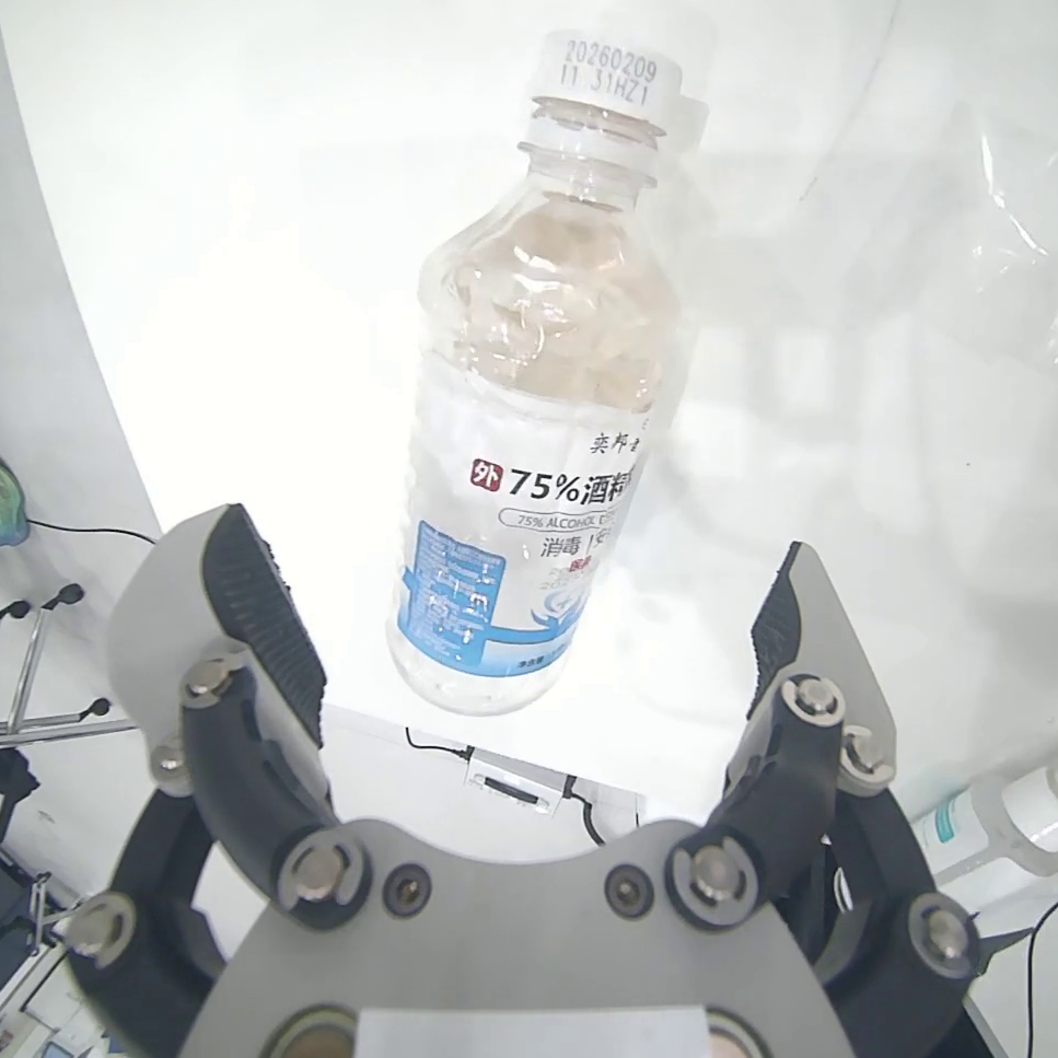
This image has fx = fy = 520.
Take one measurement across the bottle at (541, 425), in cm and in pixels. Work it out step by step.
Real size ≈ 17.6 cm
Endpoints: (515, 710), (579, 33)
Apparent size = √((579 - 515)² + (710 - 33)²) = 680 px
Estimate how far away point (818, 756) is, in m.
0.076
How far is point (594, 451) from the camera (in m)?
0.124
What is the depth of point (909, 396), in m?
0.146
